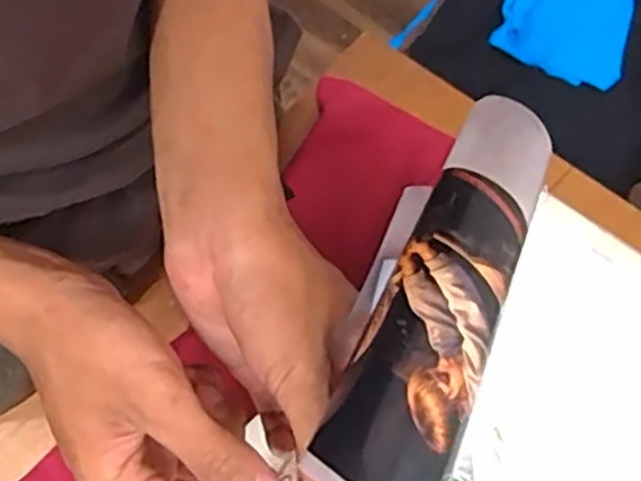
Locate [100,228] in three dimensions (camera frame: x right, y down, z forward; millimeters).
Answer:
(-131, -8, 433)

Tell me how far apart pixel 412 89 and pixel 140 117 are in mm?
402

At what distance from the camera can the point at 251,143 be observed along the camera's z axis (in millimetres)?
310

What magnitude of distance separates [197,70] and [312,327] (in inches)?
4.83

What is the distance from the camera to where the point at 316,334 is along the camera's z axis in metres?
0.308

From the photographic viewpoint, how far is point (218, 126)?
311 millimetres

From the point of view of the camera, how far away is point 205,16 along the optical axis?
1.062 ft

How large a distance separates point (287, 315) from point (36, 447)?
16.26 inches

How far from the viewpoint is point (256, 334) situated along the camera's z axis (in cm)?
30.0

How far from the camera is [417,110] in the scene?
702 millimetres

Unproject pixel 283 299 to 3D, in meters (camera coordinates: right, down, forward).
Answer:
(-0.015, 0.023, 0.300)

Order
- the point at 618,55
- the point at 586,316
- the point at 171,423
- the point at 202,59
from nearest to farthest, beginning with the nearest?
the point at 171,423
the point at 202,59
the point at 586,316
the point at 618,55

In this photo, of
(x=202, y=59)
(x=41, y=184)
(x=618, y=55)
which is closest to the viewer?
(x=202, y=59)

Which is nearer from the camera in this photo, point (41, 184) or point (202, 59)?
point (202, 59)

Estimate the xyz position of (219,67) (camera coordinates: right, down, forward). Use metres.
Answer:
(-0.045, -0.077, 0.318)

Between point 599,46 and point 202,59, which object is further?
point 599,46

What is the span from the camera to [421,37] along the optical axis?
1.018 metres

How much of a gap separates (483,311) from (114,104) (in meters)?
0.205

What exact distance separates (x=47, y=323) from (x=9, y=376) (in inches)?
12.99

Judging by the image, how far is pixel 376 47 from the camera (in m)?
0.733

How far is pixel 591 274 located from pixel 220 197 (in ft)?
1.006

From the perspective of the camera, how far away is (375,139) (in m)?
0.716
